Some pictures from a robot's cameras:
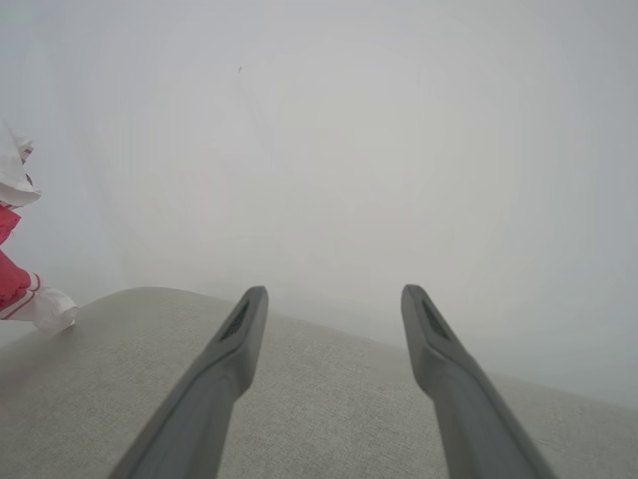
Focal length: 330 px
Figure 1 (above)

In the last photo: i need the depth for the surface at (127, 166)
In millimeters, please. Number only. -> 699
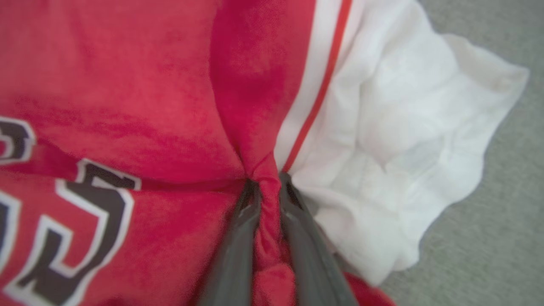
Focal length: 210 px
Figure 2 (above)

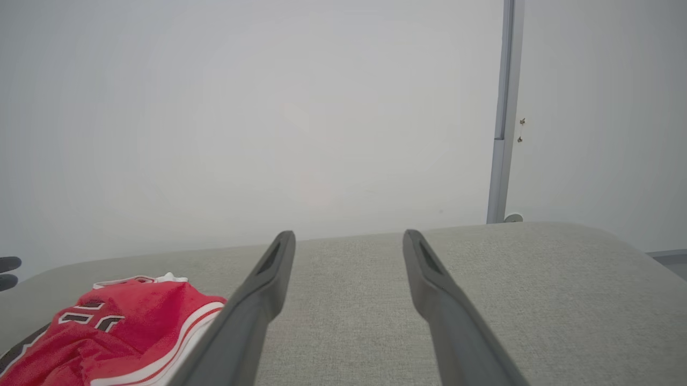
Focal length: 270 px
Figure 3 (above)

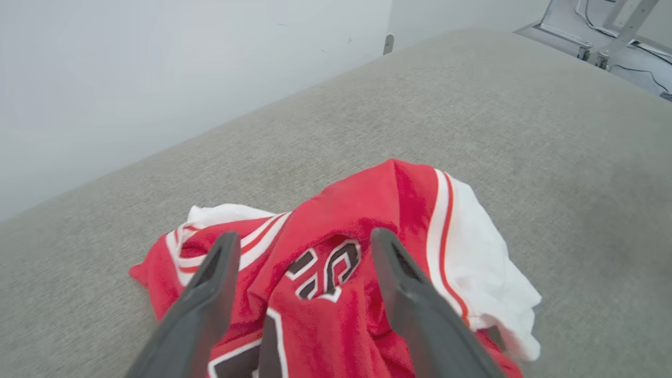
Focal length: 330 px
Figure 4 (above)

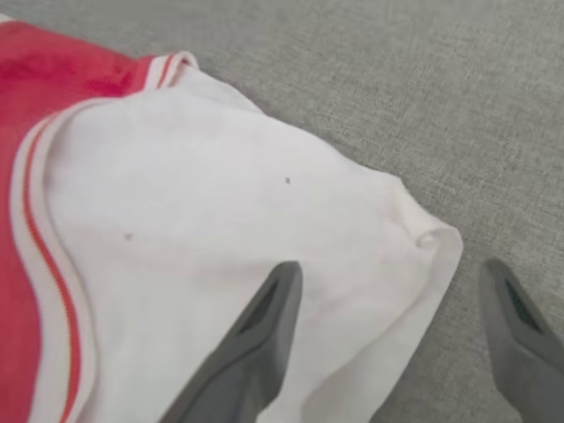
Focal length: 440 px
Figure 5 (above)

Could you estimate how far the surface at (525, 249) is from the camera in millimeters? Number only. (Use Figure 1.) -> 397
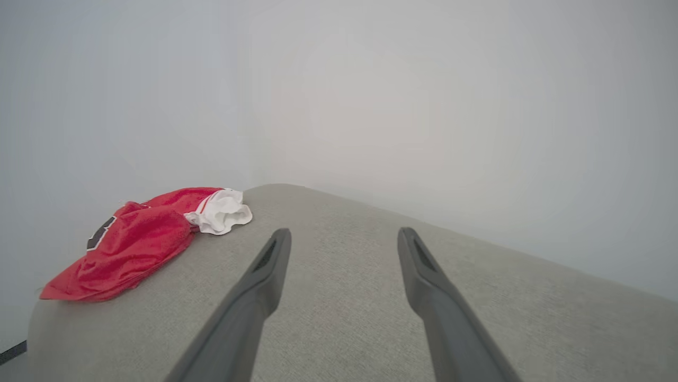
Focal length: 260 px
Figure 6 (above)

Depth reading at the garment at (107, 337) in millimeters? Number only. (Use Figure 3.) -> 222
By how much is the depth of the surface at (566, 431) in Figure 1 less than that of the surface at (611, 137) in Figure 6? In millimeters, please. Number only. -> 93
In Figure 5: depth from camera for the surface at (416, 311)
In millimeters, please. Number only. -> 121
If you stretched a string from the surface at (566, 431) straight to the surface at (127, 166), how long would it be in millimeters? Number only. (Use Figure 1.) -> 816
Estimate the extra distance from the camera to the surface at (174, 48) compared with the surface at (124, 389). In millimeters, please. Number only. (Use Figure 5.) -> 70
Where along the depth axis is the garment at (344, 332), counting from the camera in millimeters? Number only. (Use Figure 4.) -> 143
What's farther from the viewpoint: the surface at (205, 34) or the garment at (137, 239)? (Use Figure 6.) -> surface at (205, 34)
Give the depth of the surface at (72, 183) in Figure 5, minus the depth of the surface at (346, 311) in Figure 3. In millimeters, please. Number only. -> -146
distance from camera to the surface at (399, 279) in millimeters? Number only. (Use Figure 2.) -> 80
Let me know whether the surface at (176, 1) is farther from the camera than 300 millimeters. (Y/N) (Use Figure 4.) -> Y
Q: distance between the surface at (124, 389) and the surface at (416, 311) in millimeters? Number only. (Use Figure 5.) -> 78
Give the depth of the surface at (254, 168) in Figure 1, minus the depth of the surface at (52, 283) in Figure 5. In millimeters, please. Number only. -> 412
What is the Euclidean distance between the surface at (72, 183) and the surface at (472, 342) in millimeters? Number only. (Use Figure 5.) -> 123
